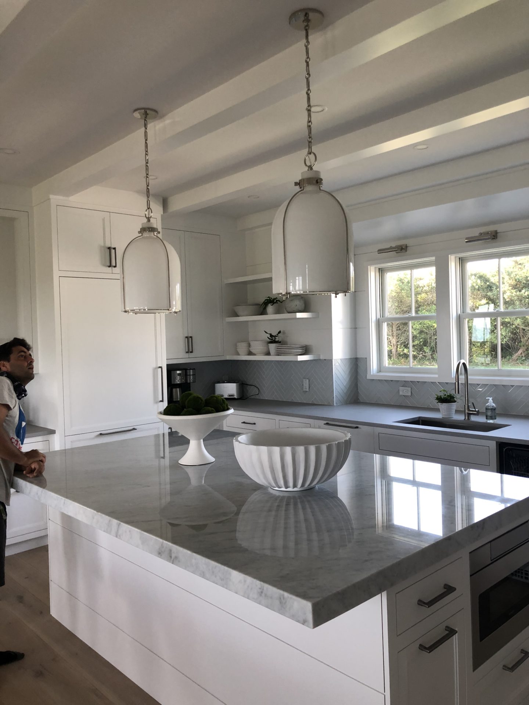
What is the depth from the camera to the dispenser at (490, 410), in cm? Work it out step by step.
Opposite edges: (490, 397), (491, 420)
Physical size across the line of sight ~ 17.7 cm
Size in the image = sqrt((491 - 490)**2 + (420 - 397)**2) = 23 px
Focal length ~ 570 px
Distance = focal length * physical size / size in the image = 570 * 17.7 / 23 = 438.7 cm
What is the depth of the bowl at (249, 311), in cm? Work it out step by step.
Opposite edges: (234, 311), (261, 309)
Physical size across the line of sight ~ 29.1 cm
Size in the image = sqrt((261 - 234)**2 + (311 - 309)**2) = 27 px
Distance = focal length * physical size / size in the image = 570 * 29.1 / 27 = 614.3 cm
